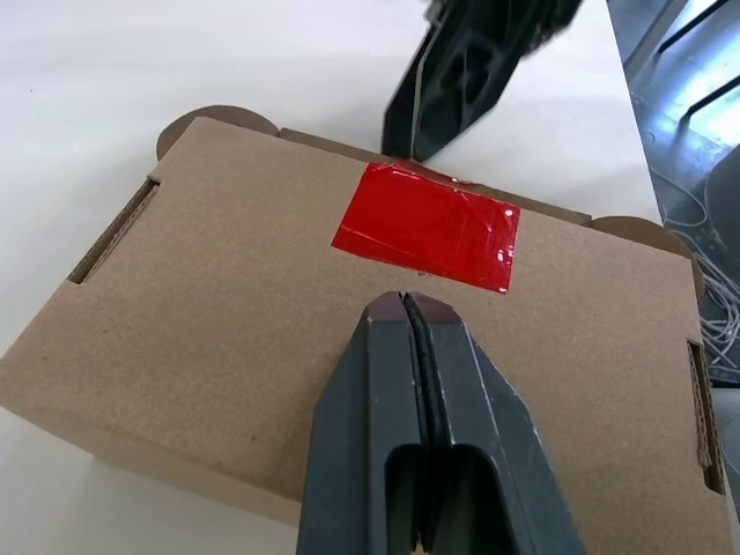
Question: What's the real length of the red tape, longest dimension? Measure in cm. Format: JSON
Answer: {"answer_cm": 4.4}

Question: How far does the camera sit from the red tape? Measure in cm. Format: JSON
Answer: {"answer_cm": 12.0}

